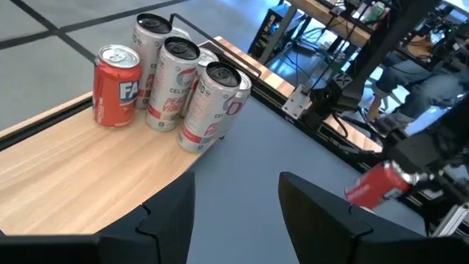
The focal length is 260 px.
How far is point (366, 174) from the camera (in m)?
0.532
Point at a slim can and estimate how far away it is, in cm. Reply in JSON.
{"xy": [177, 63], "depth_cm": 37.8}
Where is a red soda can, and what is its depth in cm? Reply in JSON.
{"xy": [385, 182], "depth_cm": 47.9}
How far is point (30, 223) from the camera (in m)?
0.303
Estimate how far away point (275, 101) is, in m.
0.750
